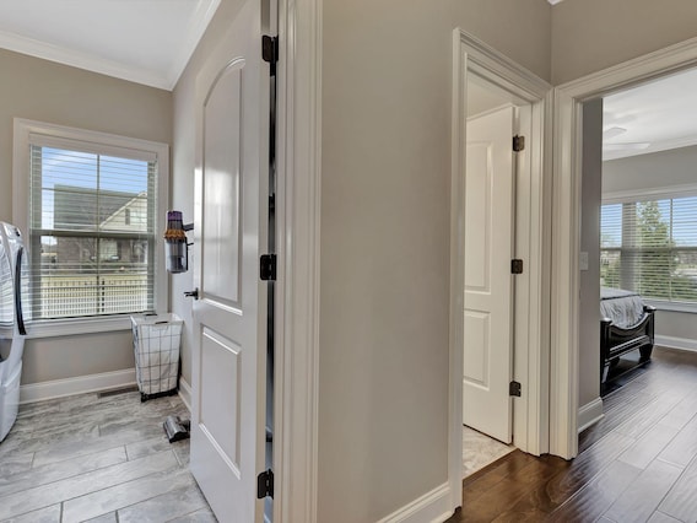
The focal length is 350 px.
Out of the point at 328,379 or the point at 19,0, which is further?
the point at 19,0

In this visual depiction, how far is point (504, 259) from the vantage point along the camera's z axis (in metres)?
2.21

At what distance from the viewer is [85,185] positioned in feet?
9.78

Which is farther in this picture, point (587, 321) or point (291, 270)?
point (587, 321)

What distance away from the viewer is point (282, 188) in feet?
3.86

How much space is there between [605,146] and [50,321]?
253 inches

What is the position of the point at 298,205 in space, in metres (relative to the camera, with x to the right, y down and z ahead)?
(-0.16, -0.18, 1.15)

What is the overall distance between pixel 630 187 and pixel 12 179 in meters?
7.28

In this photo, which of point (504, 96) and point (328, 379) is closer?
point (328, 379)

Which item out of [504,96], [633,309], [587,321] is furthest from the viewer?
[633,309]

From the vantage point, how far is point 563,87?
6.67 ft

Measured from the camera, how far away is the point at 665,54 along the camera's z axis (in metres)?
1.68

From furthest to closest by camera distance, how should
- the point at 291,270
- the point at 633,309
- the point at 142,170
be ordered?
the point at 633,309, the point at 142,170, the point at 291,270

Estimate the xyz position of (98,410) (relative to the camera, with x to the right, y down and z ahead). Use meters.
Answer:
(-1.89, 1.13, 2.63)

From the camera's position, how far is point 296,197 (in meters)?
1.15

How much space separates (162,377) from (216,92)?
7.66 ft

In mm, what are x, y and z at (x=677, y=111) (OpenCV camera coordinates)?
(3550, -1622, 3839)

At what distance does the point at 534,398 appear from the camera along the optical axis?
2.08 metres

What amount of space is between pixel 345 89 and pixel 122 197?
2768mm

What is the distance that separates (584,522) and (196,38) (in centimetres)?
366

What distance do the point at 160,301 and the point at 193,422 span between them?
1.84 m

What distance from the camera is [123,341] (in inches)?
124

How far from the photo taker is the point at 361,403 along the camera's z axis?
133cm
